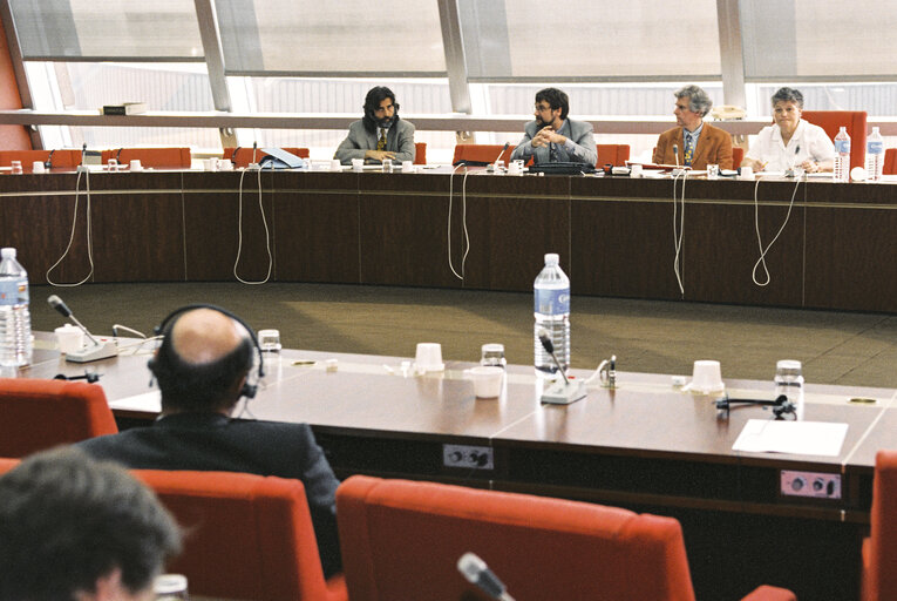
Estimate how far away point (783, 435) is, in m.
2.86
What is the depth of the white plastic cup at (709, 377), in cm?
336.5
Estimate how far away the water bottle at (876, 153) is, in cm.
720.3
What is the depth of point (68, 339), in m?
3.94
